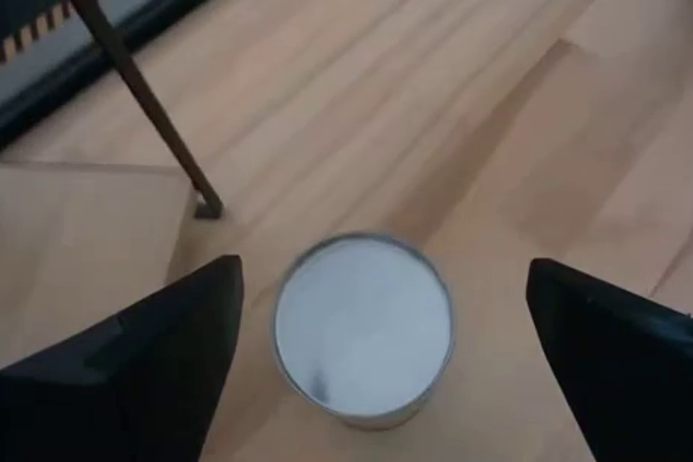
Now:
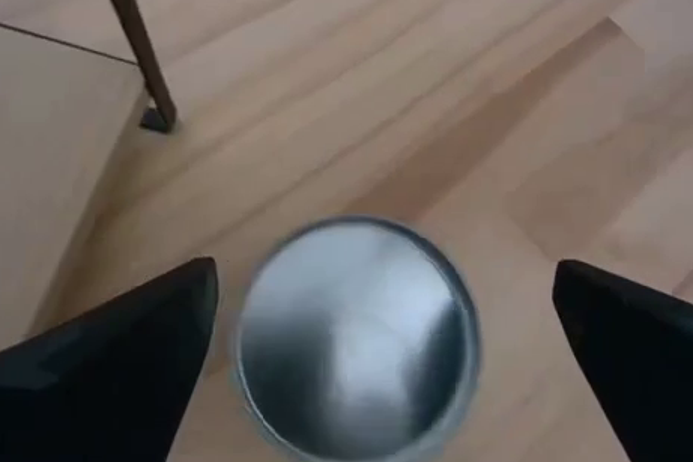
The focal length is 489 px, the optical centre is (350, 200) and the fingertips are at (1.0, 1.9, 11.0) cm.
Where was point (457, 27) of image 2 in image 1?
[430, 82]
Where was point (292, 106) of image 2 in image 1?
[309, 175]
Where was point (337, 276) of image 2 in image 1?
[346, 291]
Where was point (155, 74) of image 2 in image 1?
[199, 175]
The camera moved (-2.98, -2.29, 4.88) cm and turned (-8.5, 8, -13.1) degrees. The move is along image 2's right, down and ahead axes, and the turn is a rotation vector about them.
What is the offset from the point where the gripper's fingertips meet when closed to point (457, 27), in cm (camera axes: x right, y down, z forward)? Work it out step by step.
In image 1: (430, 82)
Lens distortion: small
Corrected for the turn = (430, 82) rotated by (8.5, -8, 13.1) degrees = (397, 20)
Parallax in x = 397 - 457 = -60 px
Pixels from centre = 397 - 350 = 47 px
Depth = (focal length * move right - pixels from centre * move ahead) / parallax = (489 * (-2.98) - 47 * 4.88) / (-60) = (-1457.22 - 229.36) / (-60) = -1686.58 / (-60) = 28.1 cm
Right of the camera = (x - centre x) * depth / focal length = (457 - 350) * 28.1 / 489 = 6.1 cm
Down from the camera = (y - centre y) * depth / focal length = (27 - 200) * 28.1 / 489 = -9.9 cm
Offset = (right, down, depth) - fingertips = (6.1, -9.9, 28.1) - (1.0, 1.9, 11.0) = (5.1, -11.8, 17.1) cm
Between the fingers? no
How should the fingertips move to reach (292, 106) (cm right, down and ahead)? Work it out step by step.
In image 1: (309, 175)
Lens distortion: small
Corrected for the turn = (309, 175) rotated by (8.5, -8, 13.1) degrees = (253, 83)
Parallax in x = 253 - 292 = -39 px
Pixels from centre = 253 - 350 = -97 px
Depth = (focal length * move right - pixels from centre * move ahead) / parallax = (489 * (-2.98) - (-97) * 4.88) / (-39) = (-1457.22 - (-473.36)) / (-39) = -983.86 / (-39) = 25.2 cm
Right of the camera = (x - centre x) * depth / focal length = (292 - 350) * 25.2 / 489 = -3.0 cm
Down from the camera = (y - centre y) * depth / focal length = (106 - 200) * 25.2 / 489 = -4.8 cm
Offset = (right, down, depth) - fingertips = (-3.0, -4.8, 25.2) - (1.0, 1.9, 11.0) = (-4.0, -6.7, 14.2) cm
Between the fingers? no
